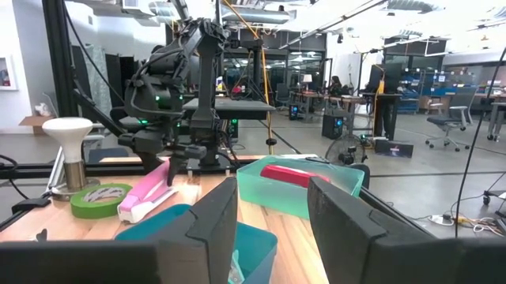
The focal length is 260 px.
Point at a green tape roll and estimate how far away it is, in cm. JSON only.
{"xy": [88, 209], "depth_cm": 48.7}
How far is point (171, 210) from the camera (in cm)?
40.7
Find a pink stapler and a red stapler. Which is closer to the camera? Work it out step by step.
Pink stapler: pixel (150, 192), depth ~ 51.9 cm
Red stapler: pixel (283, 173), depth ~ 58.1 cm
Comparison: 51.9 < 58.1
Answer: pink stapler
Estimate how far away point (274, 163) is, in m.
0.715
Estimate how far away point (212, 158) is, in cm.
75.6
